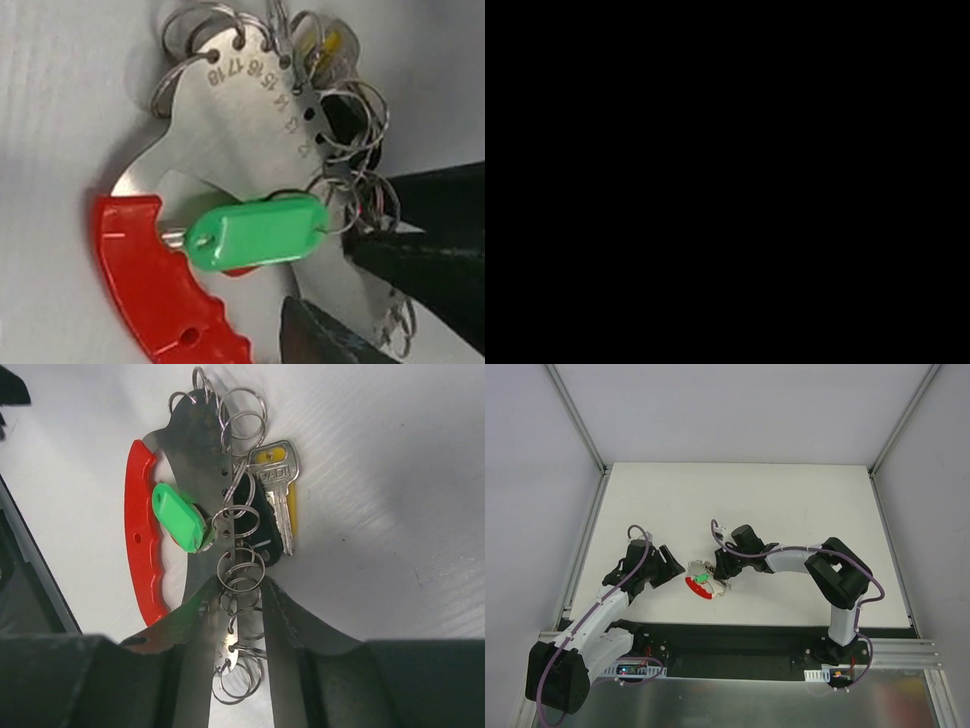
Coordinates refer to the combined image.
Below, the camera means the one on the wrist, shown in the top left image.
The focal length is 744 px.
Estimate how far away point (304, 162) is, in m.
0.228
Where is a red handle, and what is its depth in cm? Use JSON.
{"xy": [168, 310], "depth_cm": 22.4}
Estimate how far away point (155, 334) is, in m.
0.225
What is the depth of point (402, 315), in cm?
29.4
